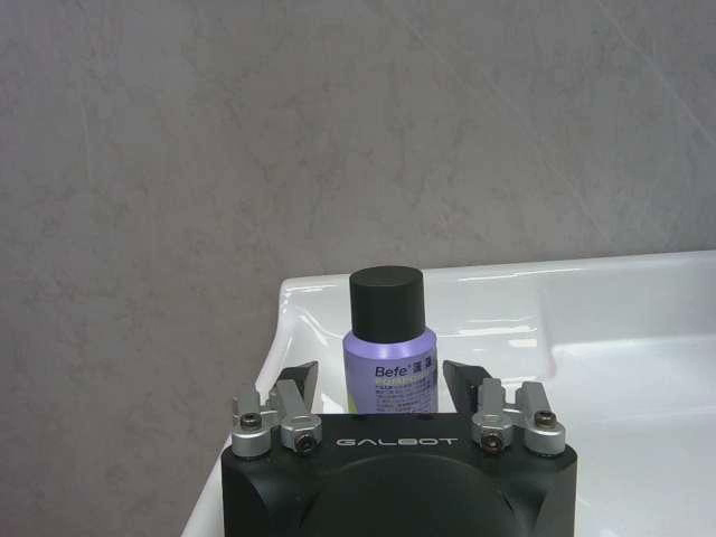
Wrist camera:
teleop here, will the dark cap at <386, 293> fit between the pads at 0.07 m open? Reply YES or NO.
YES

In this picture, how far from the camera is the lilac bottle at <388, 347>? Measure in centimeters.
About 19.4 cm

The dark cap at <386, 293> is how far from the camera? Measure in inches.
About 7.5 in

